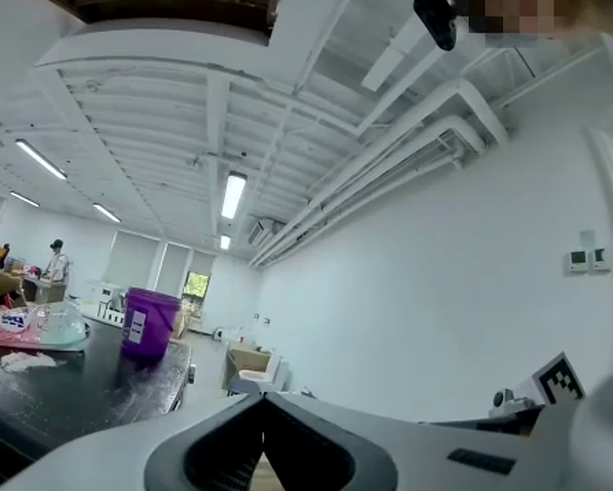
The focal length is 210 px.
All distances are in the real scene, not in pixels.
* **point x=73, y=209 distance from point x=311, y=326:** 5.6 m
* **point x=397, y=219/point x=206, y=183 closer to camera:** Point x=397, y=219
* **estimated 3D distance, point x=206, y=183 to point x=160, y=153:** 0.8 m
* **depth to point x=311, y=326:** 2.4 m
